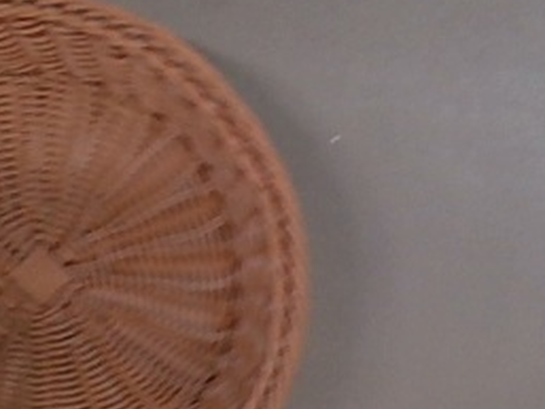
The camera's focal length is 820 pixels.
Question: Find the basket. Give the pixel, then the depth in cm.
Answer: column 34, row 268, 45.4 cm

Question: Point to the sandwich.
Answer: No sandwich in view, so I can't say.

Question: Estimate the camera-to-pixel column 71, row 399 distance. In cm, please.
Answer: 46.2 cm

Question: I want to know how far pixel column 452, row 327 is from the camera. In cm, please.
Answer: 46.5 cm

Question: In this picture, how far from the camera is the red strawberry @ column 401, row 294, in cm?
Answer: I can't answer that: there isn't a red strawberry in the photo.

